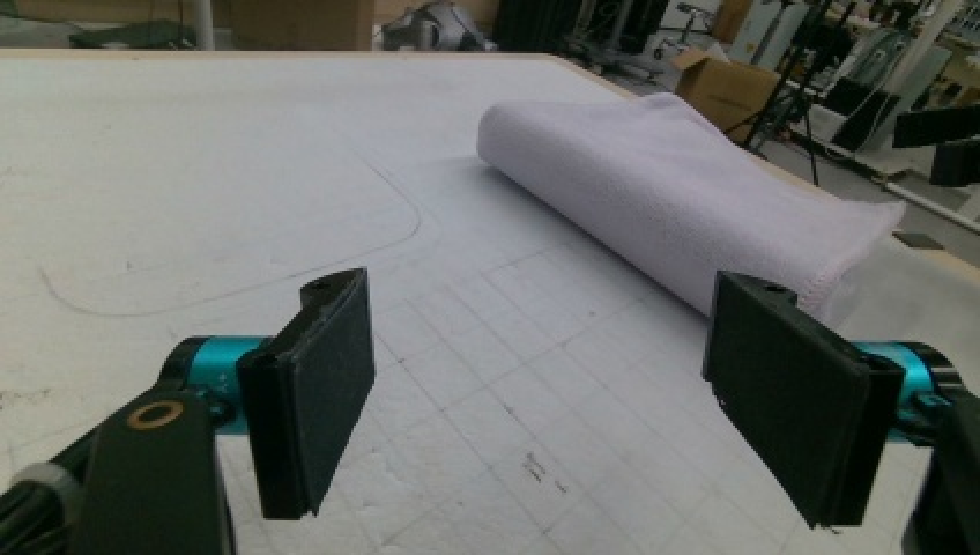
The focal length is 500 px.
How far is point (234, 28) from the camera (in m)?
2.039
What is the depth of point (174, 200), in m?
0.211
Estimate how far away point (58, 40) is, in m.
1.673
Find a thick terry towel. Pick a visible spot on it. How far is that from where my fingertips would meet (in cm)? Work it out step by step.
Where the fingertips would meet: at (533, 310), depth ≈ 11.4 cm
Thick terry towel: at (627, 163), depth ≈ 24.8 cm
Ahead = object depth − fingertip depth = 24.8 − 11.4 = 13.4 cm
Right of the fingertips ≈ 5.8 cm
Down from the fingertips ≈ -6.4 cm
Total distance = √(ahead² + right² + down²) = √(13.4² + 5.8² + (-6.4)²) = 15.9 cm
